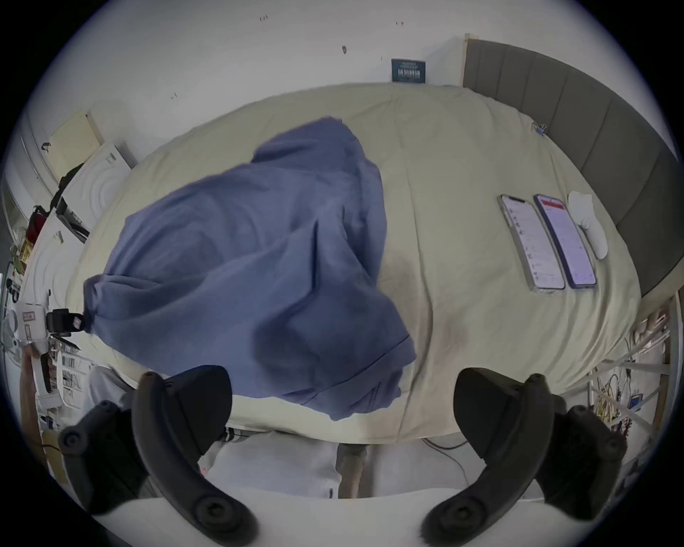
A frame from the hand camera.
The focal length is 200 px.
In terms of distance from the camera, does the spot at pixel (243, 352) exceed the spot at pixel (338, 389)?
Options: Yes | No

Yes

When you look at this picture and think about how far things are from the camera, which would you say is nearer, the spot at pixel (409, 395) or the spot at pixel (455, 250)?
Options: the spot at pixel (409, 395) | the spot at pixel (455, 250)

the spot at pixel (409, 395)

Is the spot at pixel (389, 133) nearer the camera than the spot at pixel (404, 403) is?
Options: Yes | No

No

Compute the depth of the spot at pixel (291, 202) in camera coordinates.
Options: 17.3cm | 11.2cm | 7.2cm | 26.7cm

26.7cm

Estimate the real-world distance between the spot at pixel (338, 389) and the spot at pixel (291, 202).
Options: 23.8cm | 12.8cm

23.8cm

